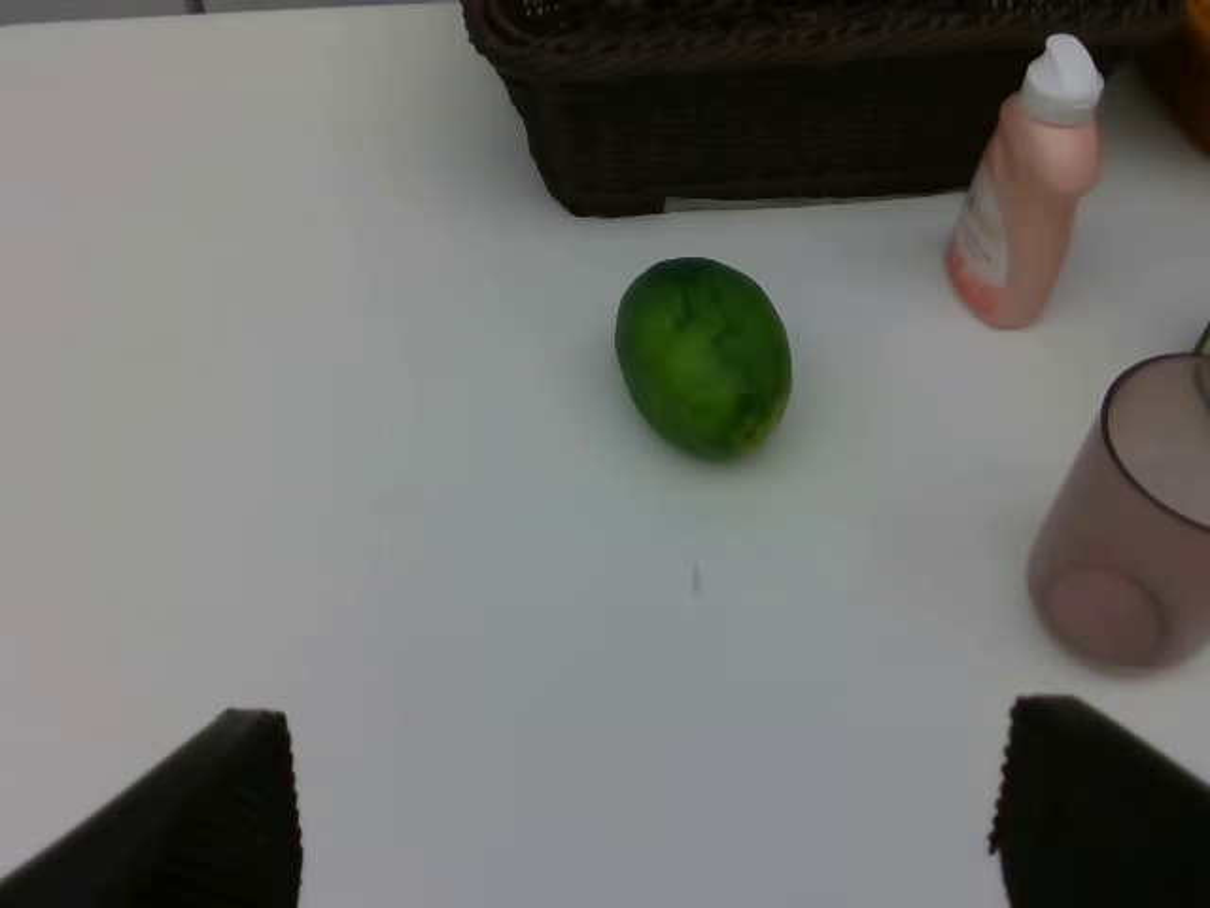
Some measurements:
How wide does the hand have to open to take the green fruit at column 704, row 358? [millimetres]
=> About 64 millimetres, judging by the image.
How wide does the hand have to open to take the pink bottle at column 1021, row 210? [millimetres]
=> About 41 millimetres, judging by the image.
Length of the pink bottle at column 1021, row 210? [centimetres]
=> Around 11.7 centimetres, longest side.
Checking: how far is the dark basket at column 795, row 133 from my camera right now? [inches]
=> Close to 19.5 inches.
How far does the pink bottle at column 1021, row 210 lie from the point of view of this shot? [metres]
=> About 0.446 metres from the camera.
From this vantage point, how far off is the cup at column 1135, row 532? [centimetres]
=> About 33.7 centimetres.
